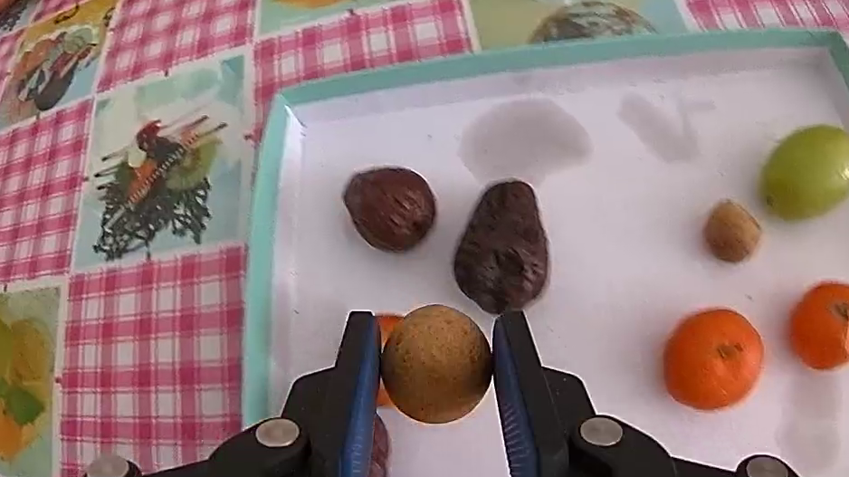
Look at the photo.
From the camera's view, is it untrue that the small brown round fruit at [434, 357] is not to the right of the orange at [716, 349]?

no

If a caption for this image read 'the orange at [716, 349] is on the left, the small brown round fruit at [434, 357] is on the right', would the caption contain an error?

yes

